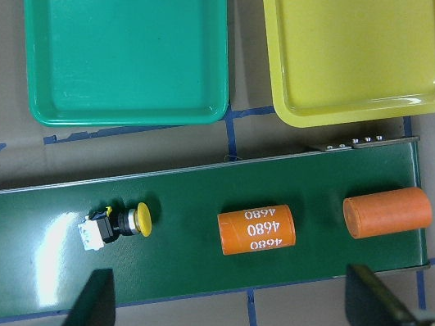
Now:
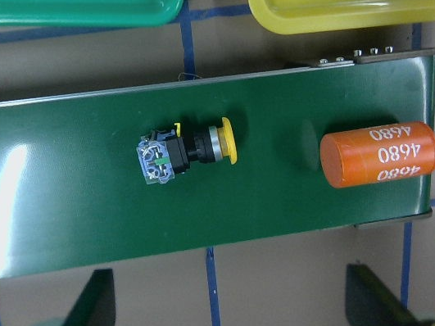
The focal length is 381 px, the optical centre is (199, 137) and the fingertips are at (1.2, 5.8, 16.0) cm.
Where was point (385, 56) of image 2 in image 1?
[376, 143]
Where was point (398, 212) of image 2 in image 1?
[406, 263]
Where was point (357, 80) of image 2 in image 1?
[357, 160]
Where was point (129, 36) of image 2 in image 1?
[190, 131]
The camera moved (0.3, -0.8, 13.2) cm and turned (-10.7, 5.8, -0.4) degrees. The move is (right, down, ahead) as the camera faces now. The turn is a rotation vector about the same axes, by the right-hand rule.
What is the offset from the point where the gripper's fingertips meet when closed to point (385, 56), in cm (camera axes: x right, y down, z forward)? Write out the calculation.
In image 1: (376, 143)
Lens distortion: small
With the camera's turn undone = (376, 143) rotated by (10.7, -5.8, 0.4) degrees = (333, 73)
Shift in x = 333 - 385 = -52 px
Pixels from centre = 333 - 199 = 134 px
Depth = (focal length * move right - pixels from centre * move ahead) / shift = (381 * 0.3 - 134 * 13.2) / (-52) = (114.3 - 1768.8) / (-52) = -1654.5 / (-52) = 31.8 cm
Right of the camera = (x - centre x) * depth / focal length = (385 - 199) * 31.8 / 381 = 15.5 cm
Down from the camera = (y - centre y) * depth / focal length = (56 - 137) * 31.8 / 381 = -6.8 cm
From the fingertips = (right, down, depth) - fingertips = (15.5, -6.8, 31.8) - (1.2, 5.8, 16.0) = (14.3, -12.6, 15.8) cm
Between the fingers? no
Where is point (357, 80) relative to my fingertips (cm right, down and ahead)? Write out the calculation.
In image 1: (357, 160)
Lens distortion: small
With the camera's turn undone = (357, 160) rotated by (10.7, -5.8, 0.4) degrees = (314, 90)
Shift in x = 314 - 357 = -43 px
Pixels from centre = 314 - 199 = 115 px
Depth = (focal length * move right - pixels from centre * move ahead) / shift = (381 * 0.3 - 115 * 13.2) / (-43) = (114.3 - 1518) / (-43) = -1403.7 / (-43) = 32.6 cm
Right of the camera = (x - centre x) * depth / focal length = (357 - 199) * 32.6 / 381 = 13.5 cm
Down from the camera = (y - centre y) * depth / focal length = (80 - 137) * 32.6 / 381 = -4.9 cm
From the fingertips = (right, down, depth) - fingertips = (13.5, -4.9, 32.6) - (1.2, 5.8, 16.0) = (12.3, -10.7, 16.6) cm
Between the fingers? no
